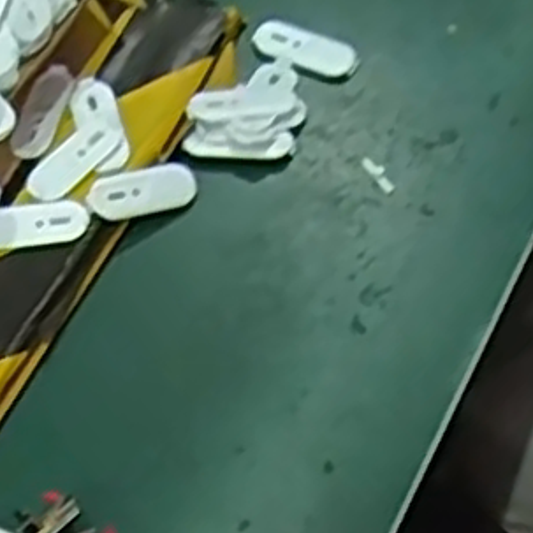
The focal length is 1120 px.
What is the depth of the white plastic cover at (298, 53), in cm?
52.8
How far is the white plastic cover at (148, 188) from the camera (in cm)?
49.2
